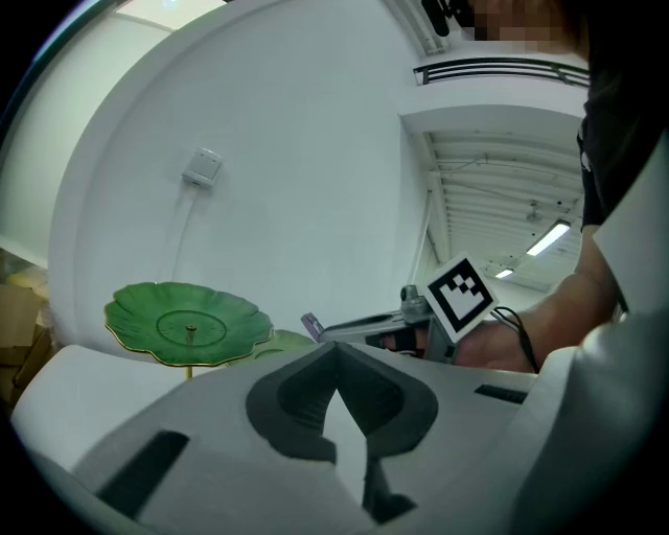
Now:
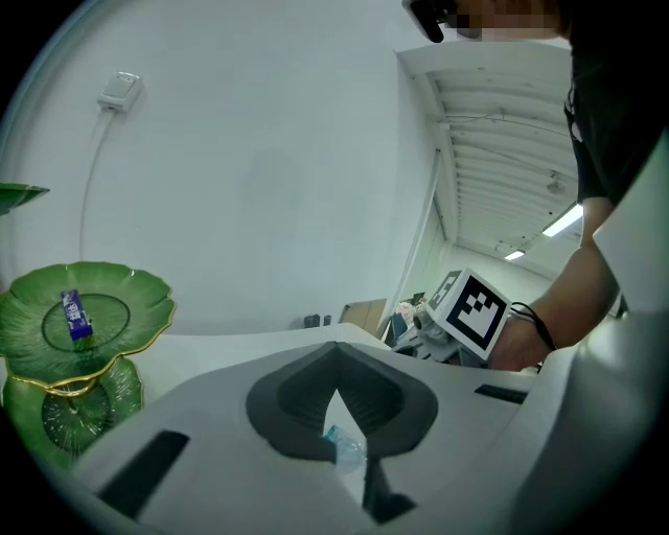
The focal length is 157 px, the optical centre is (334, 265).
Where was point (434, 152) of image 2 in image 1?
[426, 193]
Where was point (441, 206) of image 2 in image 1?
[433, 235]
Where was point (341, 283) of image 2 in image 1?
[357, 314]
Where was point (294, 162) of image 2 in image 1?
[333, 234]
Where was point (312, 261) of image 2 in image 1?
[340, 300]
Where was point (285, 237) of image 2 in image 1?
[326, 286]
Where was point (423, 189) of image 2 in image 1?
[418, 227]
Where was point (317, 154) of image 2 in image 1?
[347, 225]
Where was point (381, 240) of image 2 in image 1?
[385, 277]
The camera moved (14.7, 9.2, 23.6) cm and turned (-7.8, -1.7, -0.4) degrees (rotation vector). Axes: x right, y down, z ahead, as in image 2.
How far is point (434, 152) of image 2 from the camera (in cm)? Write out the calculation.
Match in image 1: (426, 193)
Lens distortion: too large to triangulate
Depth ~ 132.5 cm
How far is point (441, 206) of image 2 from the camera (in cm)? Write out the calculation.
Match in image 1: (433, 235)
Lens distortion: too large to triangulate
Depth ~ 248.4 cm
